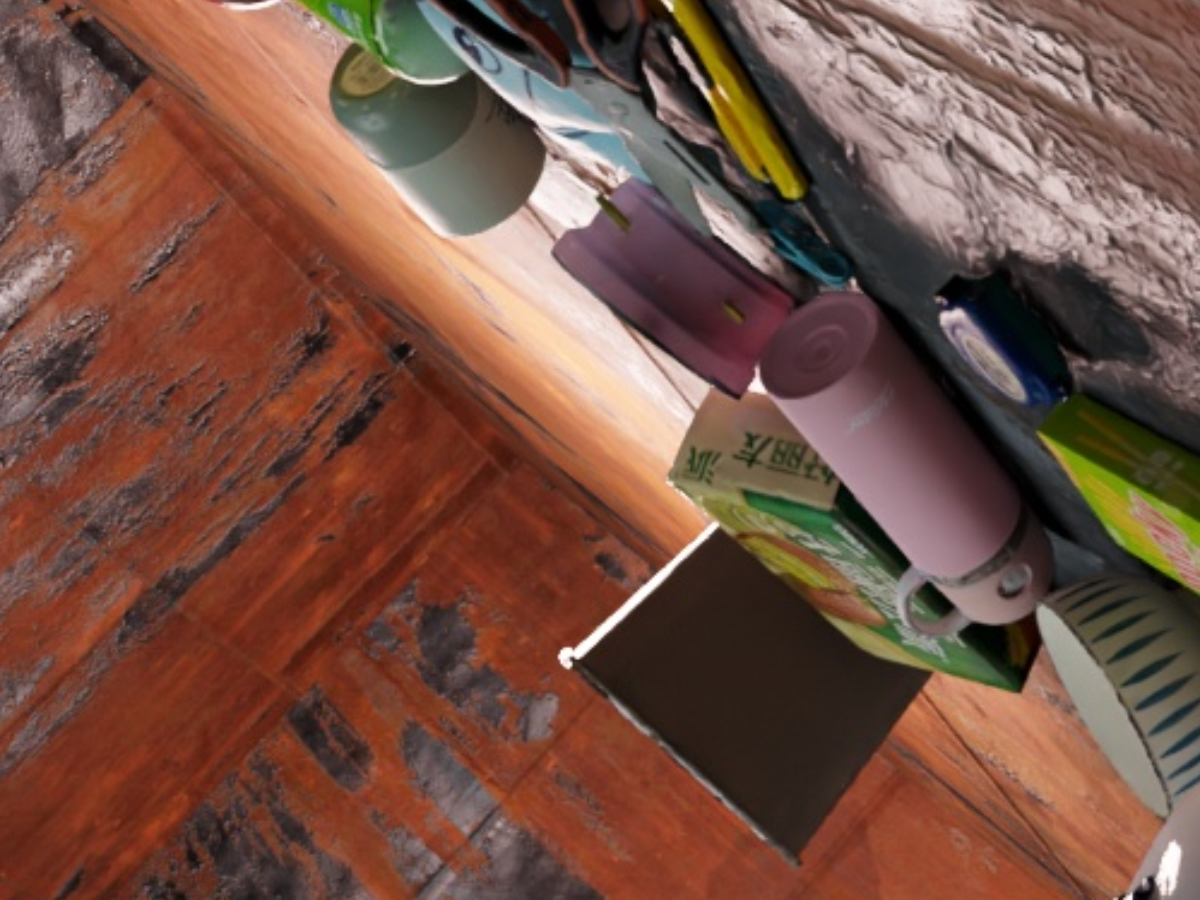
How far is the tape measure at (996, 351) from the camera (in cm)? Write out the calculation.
Edges: (950, 279), (1062, 402)
Real size across the line of sight ≈ 6.4 cm
Size in pixels = √((1062 − 950)² + (402 − 279)²) = 166 px
Focal length ≈ 2210 px
Depth = focal length × real size / size in pixels = 2210 × 6.4 / 166 = 85.2 cm
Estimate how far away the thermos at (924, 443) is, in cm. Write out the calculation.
Edges: (809, 299), (1011, 626)
Real size across the line of sight ≈ 18.6 cm
Size in pixels = √((1011 − 809)² + (626 − 299)²) = 384 px
Depth = focal length × real size / size in pixels = 2210 × 18.6 / 384 = 107.0 cm
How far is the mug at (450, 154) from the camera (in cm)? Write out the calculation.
Edges: (347, 49), (513, 215)
Real size across the line of sight ≈ 13.2 cm
Size in pixels = √((513 − 347)² + (215 − 49)²) = 235 px
Depth = focal length × real size / size in pixels = 2210 × 13.2 / 235 = 124.1 cm
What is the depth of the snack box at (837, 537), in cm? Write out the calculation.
Edges: (697, 411), (1018, 689)
Real size across the line of sight ≈ 23.2 cm
Size in pixels = √((1018 − 697)² + (689 − 411)²) = 425 px
Depth = focal length × real size / size in pixels = 2210 × 23.2 / 425 = 120.6 cm
